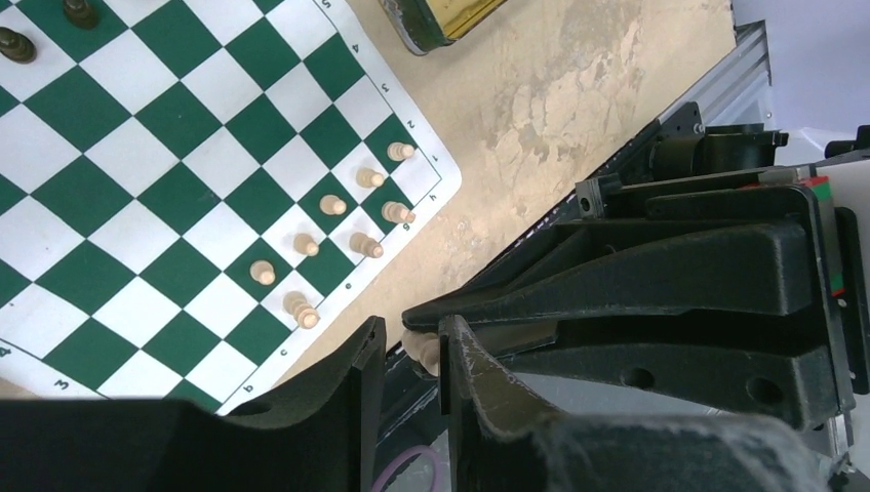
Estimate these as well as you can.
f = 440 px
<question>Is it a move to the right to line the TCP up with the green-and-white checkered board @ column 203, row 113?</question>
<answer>nope</answer>
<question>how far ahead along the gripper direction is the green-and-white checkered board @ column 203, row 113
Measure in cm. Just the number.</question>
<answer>18.8</answer>
